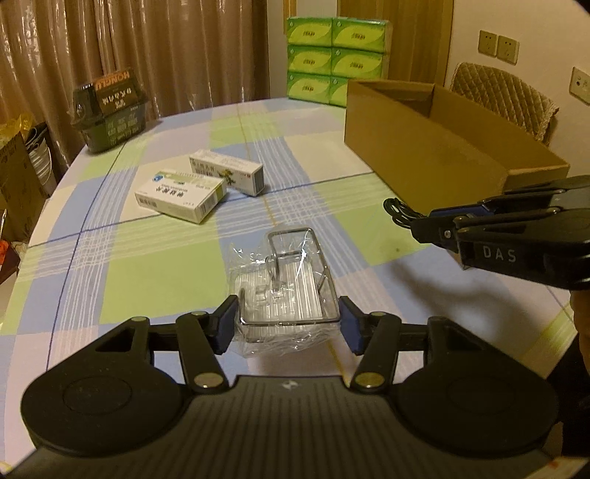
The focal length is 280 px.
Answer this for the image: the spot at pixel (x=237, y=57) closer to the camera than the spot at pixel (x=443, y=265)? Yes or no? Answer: No
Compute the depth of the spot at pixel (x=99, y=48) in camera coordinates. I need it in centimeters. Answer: 88.5cm
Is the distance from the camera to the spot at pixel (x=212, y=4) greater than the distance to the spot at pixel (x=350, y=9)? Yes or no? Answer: Yes
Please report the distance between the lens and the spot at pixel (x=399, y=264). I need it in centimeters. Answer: 27.6cm
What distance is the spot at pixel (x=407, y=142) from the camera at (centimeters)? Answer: 31.0cm
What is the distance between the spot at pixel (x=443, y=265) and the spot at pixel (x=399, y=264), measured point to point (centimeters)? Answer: 5.4cm
